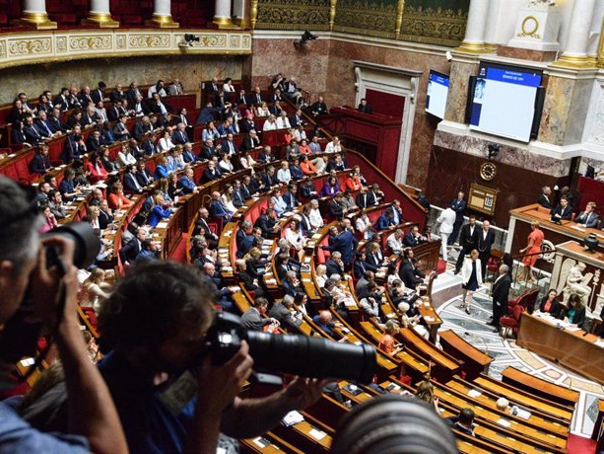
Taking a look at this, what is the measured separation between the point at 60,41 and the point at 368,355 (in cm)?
1378

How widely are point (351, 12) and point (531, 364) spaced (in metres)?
12.7

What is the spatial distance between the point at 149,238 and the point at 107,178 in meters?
2.68

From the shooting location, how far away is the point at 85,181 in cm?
1063

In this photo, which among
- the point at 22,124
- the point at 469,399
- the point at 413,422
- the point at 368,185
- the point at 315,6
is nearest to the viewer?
the point at 413,422

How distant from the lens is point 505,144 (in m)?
16.1

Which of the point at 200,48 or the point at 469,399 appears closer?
the point at 469,399

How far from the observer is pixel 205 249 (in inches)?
363

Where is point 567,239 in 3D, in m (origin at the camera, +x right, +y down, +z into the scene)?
(5.36, 0.25, 13.39)

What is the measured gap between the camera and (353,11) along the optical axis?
64.9 ft

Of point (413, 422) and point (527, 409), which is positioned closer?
point (413, 422)

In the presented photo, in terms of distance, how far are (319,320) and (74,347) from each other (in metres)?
7.29

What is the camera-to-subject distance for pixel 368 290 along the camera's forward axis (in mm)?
9959

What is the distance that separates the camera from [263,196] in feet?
42.1

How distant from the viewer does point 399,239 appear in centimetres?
1303

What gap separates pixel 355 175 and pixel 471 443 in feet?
31.5

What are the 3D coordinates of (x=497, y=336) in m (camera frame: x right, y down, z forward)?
(3.44, 1.92, 11.66)

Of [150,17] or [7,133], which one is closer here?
[7,133]

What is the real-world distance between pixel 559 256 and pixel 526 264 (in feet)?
3.38

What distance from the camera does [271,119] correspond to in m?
16.6

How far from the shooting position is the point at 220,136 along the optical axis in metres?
15.0

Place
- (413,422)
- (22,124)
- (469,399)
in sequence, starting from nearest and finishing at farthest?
1. (413,422)
2. (469,399)
3. (22,124)

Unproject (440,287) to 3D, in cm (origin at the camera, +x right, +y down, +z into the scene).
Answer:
(283, 124, 1351)
